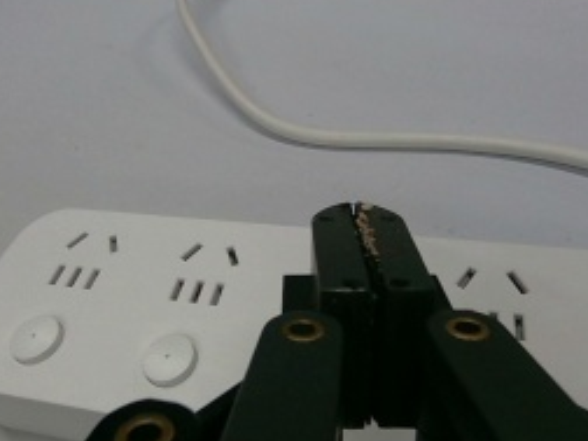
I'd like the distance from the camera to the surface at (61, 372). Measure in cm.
13.7 cm.
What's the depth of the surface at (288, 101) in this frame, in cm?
25.7 cm.
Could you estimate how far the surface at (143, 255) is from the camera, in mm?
160 mm.
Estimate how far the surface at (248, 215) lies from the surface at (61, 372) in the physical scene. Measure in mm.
94 mm.
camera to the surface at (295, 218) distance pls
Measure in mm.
204 mm.
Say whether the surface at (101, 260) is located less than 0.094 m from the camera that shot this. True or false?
False.
